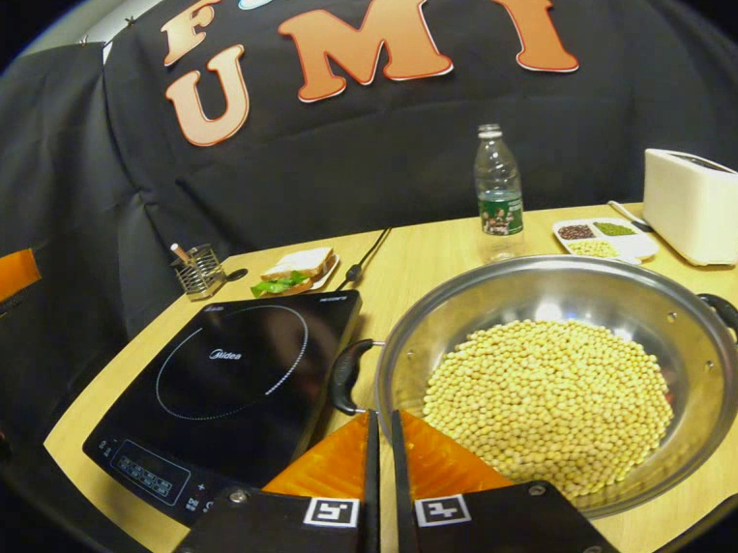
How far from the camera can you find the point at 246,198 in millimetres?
818

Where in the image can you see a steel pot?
(709,379)

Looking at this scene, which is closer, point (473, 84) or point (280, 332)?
point (280, 332)

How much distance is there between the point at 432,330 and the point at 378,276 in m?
0.26

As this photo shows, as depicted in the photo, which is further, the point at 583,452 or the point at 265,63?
the point at 265,63

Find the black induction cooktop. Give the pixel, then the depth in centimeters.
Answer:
(230,379), 27.2 centimeters

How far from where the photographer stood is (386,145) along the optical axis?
2.199 feet

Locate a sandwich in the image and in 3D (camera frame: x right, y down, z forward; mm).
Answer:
(299, 270), at (-117, -12, 509)

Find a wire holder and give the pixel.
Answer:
(200, 270)

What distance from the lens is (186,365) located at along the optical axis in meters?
0.31

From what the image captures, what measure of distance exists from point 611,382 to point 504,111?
666 millimetres

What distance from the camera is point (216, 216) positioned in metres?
0.88

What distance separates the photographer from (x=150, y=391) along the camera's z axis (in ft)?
0.88

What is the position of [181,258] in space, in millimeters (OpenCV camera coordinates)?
(-391, -43, 557)

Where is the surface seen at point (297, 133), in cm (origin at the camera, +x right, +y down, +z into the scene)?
(-18.2, -40.6, 68.6)

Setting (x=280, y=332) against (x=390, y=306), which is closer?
(x=280, y=332)

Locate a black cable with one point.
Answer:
[356,269]

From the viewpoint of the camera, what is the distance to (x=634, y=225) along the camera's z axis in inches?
16.37

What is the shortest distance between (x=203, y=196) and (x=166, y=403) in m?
0.80

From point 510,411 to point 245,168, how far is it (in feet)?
2.81

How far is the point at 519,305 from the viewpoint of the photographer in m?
0.29

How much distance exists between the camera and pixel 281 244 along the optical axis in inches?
34.72

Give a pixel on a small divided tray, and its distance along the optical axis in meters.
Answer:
(604, 238), 0.397 meters
